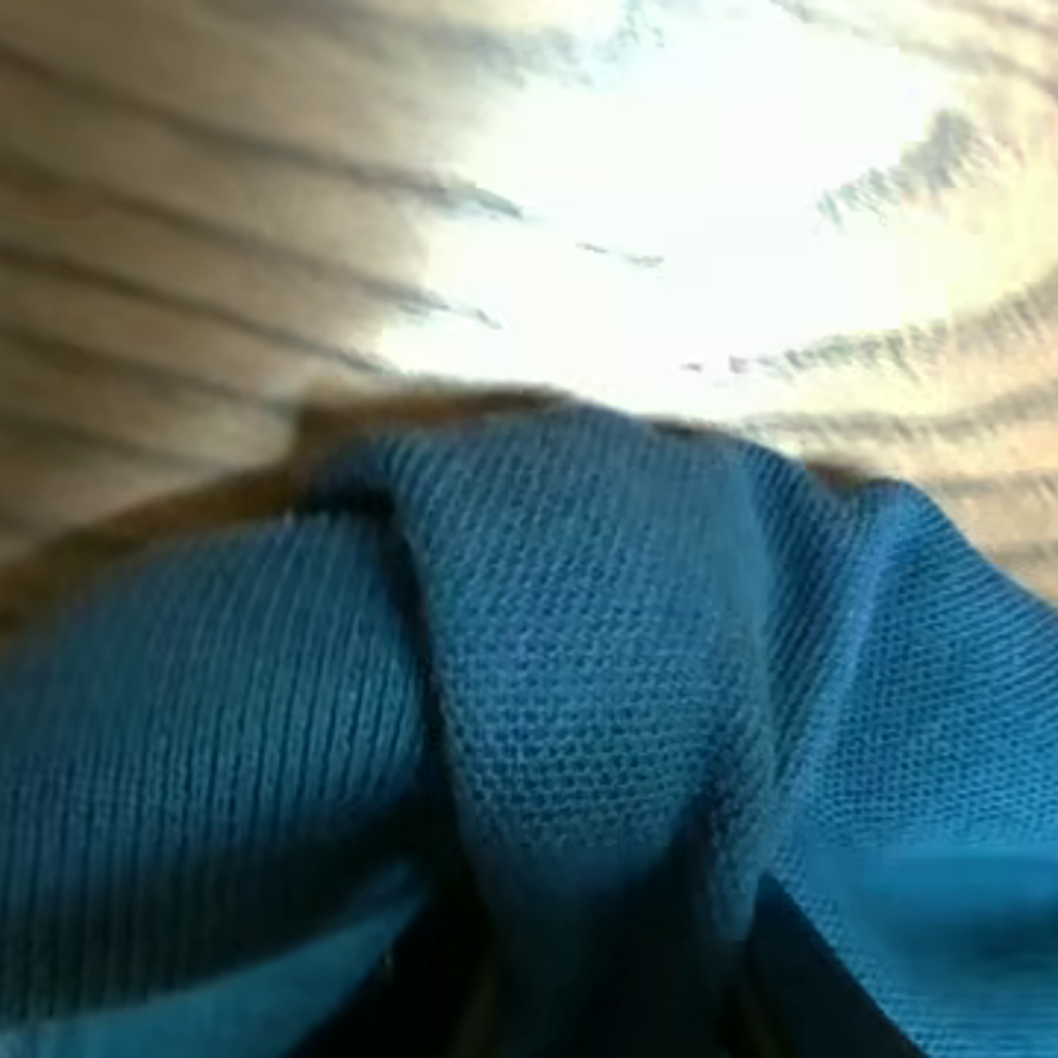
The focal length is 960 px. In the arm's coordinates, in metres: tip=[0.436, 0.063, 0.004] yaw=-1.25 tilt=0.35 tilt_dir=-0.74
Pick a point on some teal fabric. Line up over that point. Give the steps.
Teal fabric: pixel (621, 680)
Spot straight below the gripper: (612, 869)
Offset right in the image ≈ -0.003 m
Offset up in the image ≈ 0.026 m
Image right, in the arm's axes = (cos(yaw), sin(yaw)) = (cos(-1.25), sin(-1.25)) = (0.315, -0.949)
Image up, in the arm's axes = (-sin(yaw), cos(yaw)) = (0.949, 0.315)
Move = offset right × image right + offset up × image up = -0.003 × (0.315, -0.949) + 0.026 × (0.949, 0.315) = (0.024, 0.011) m
New position = tip + move = (0.436, 0.063) + (0.024, 0.011) = (0.460, 0.074) m
Distance to move = √(0.024² + 0.011²) = 0.026 m
Lined up before moving (within 0.02 m)? 0.026 ≥ 0.02, so no
